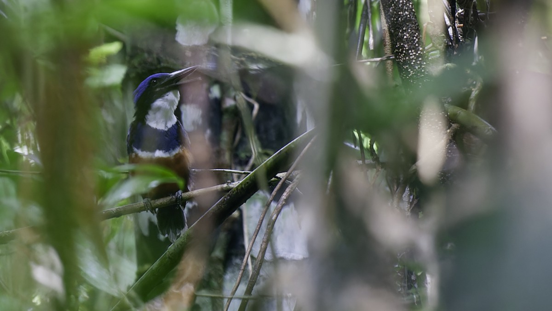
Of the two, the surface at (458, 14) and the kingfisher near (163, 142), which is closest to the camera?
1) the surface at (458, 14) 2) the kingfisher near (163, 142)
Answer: 1
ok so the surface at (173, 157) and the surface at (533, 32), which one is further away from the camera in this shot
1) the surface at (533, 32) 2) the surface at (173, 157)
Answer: 2
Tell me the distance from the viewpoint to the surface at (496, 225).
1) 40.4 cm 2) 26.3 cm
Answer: 1
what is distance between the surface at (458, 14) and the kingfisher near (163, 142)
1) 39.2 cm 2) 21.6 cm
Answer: 1
